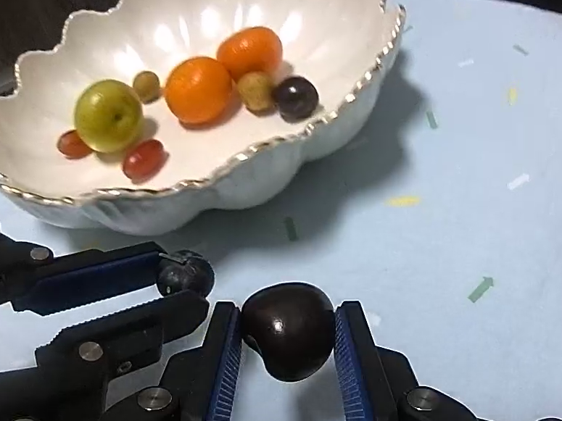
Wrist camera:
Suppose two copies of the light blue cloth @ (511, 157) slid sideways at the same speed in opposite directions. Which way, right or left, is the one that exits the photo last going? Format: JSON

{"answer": "left"}

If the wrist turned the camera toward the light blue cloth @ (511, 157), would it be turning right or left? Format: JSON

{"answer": "right"}

